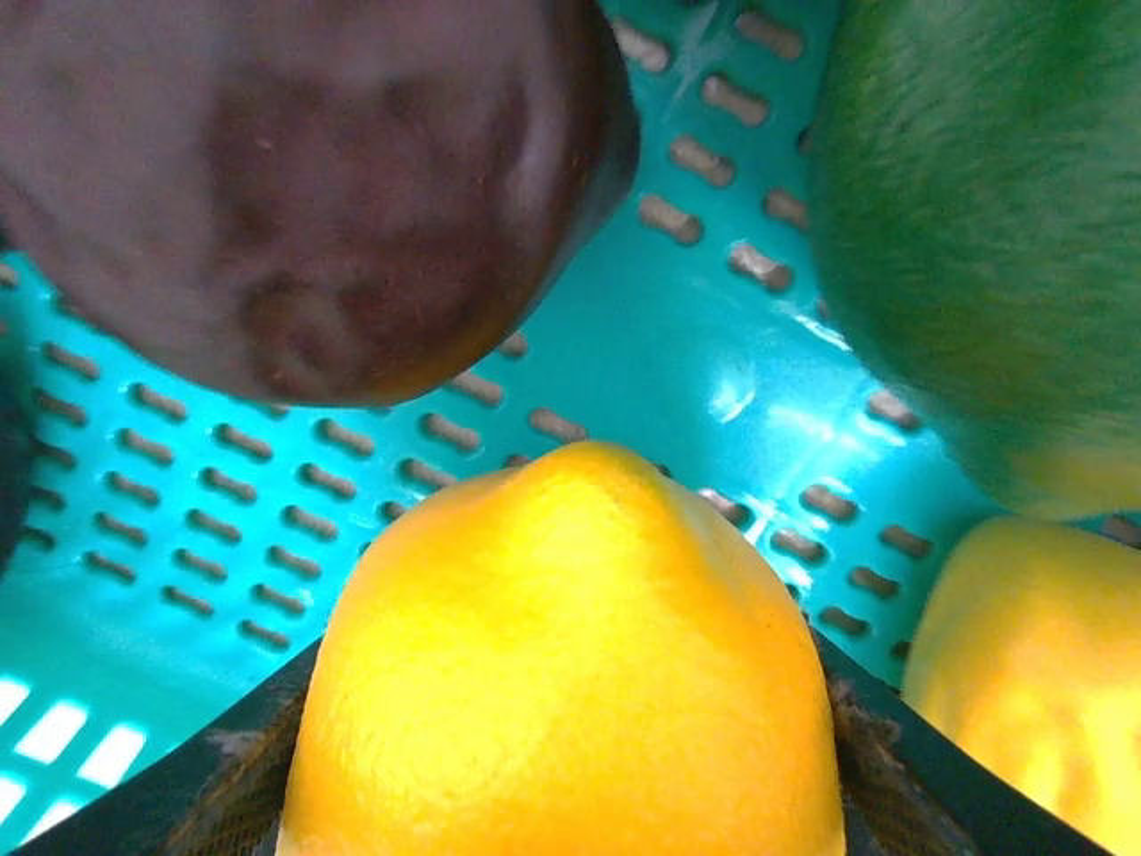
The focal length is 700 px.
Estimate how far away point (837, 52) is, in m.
0.086
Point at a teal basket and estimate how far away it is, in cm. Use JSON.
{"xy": [200, 521], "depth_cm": 12.3}
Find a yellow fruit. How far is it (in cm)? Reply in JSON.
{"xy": [567, 667], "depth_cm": 6.3}
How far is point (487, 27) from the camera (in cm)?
5.0
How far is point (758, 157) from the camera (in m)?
0.097
